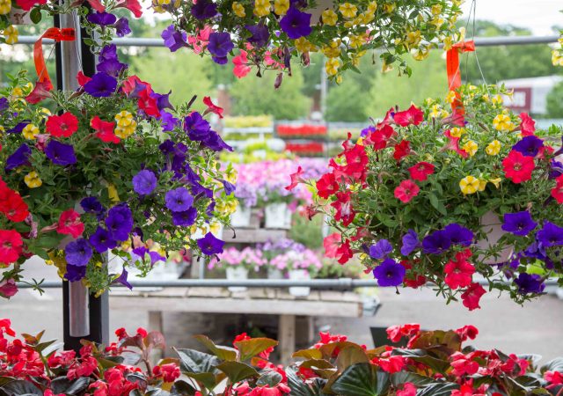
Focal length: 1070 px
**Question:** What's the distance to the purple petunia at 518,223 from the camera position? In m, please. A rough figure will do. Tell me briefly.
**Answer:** Depth: 2.0 m.

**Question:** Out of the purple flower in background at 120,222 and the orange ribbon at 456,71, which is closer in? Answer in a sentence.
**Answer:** The purple flower in background is closer to the camera.

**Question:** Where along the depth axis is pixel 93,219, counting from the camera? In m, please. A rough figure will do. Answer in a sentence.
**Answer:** The camera is 2.0 m from pixel 93,219.

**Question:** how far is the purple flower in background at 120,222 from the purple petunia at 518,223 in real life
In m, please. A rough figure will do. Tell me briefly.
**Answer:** Estimated: 0.8 m.

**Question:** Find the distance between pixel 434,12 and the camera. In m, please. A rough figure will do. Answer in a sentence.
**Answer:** That's 2.1 m.

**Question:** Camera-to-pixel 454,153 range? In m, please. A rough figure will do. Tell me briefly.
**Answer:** 2.1 m.

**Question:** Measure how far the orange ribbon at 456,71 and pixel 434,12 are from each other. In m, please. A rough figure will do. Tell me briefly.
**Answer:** Looks like 0.2 m.

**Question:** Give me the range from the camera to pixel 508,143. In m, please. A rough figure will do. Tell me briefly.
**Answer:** About 2.1 m.

